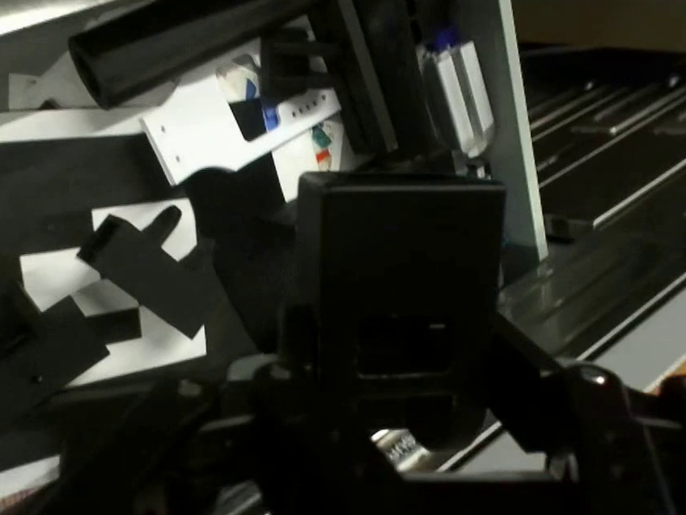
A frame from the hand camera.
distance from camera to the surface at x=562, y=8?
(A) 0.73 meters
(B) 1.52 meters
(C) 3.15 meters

A

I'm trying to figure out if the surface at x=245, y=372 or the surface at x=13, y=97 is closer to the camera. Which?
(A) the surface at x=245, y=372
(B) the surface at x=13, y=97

A

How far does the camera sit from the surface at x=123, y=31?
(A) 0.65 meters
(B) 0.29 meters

B

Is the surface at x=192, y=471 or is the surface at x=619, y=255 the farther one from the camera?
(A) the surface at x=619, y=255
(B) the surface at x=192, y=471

A

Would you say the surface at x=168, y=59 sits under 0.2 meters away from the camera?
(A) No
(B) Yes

A

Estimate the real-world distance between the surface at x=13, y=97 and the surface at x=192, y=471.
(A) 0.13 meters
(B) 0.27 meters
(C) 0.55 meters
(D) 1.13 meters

B

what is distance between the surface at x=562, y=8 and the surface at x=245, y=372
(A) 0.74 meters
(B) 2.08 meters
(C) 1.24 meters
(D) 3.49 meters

A

